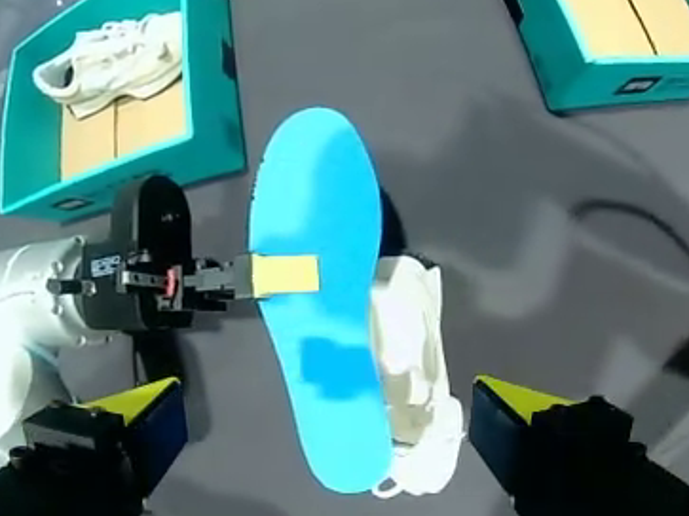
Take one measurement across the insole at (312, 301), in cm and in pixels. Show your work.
Physical span ≈ 6.8 cm
Edges: (261, 303), (369, 299)
Span in pixels = sqrt((369 - 261)^2 + (303 - 299)^2) = 108 px
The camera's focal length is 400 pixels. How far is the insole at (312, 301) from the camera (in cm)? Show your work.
Distance = focal length * physical span / span in pixels = 400 * 6.8 / 108 = 25.2 cm
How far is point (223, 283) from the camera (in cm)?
23.8
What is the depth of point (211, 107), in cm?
43.3
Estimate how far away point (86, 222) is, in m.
0.580
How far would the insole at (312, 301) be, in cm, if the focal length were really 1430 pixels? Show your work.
Distance = focal length * physical span / span in pixels = 1430 * 6.8 / 108 = 90.0 cm
